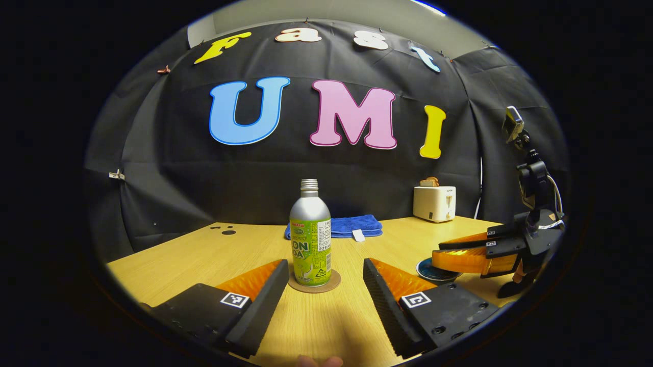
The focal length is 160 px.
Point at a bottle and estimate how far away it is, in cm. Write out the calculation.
Location: (309, 212)
Endpoints: (290, 233), (330, 231)
Size in pixels = sqrt((330 - 290)**2 + (233 - 231)**2) = 40 px
True size ~ 5.9 cm
Distance = focal length * true size / size in pixels = 160 * 5.9 / 40 = 23.6 cm
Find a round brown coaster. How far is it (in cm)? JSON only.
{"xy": [309, 289], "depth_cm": 21.4}
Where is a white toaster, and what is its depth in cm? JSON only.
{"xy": [434, 199], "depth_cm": 57.9}
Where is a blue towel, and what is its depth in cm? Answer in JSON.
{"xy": [366, 223], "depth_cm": 53.7}
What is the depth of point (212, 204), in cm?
55.9
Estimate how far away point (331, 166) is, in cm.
62.5
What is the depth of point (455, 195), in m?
0.552
